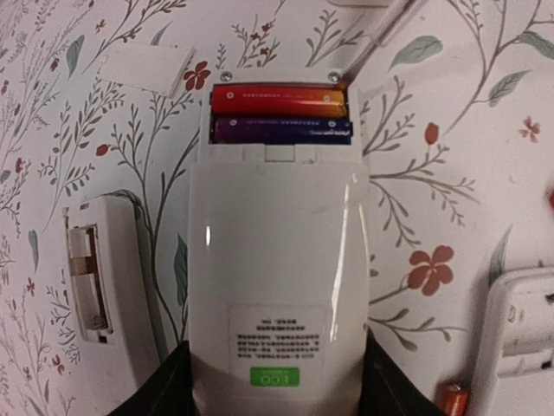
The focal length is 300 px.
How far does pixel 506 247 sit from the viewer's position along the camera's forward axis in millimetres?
84

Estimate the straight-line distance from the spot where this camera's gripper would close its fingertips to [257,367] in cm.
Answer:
1.6

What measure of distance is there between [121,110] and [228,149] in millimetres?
84

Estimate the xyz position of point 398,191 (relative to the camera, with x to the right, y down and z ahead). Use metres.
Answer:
(0.043, -0.004, 0.096)

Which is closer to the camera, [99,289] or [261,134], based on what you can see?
[261,134]

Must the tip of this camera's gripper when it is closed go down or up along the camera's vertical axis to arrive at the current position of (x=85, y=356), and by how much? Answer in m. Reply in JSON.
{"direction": "down", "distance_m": 0.017}

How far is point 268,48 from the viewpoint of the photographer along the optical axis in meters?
0.113

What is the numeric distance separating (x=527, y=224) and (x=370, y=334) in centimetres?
7.2

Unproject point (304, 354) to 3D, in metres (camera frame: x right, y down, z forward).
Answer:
(0.009, 0.044, 0.078)

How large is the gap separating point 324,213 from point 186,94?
3.28 inches

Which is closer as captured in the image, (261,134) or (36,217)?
(261,134)

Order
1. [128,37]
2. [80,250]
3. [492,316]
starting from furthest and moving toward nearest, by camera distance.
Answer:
[128,37], [80,250], [492,316]

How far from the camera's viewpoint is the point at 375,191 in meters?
0.098

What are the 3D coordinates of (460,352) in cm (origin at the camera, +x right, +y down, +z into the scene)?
(6.8, 5.4, 8.5)

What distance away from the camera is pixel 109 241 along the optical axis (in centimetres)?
10.4

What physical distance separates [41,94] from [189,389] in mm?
211

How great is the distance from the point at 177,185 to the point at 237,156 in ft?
0.145

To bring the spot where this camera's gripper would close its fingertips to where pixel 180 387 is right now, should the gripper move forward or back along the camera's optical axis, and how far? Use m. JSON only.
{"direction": "back", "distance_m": 0.021}

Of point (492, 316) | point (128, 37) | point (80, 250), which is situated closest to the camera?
point (492, 316)

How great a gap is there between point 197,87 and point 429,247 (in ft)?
0.370

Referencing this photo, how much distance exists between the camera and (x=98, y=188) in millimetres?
131

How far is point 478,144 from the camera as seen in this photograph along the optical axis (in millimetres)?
89

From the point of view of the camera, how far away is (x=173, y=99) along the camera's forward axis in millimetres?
122

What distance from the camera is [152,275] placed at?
118 millimetres

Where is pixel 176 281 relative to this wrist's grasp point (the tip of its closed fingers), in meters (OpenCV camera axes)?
(-0.041, -0.020, 0.022)

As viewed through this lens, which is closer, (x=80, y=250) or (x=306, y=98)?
(x=306, y=98)

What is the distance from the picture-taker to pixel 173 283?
0.116 metres
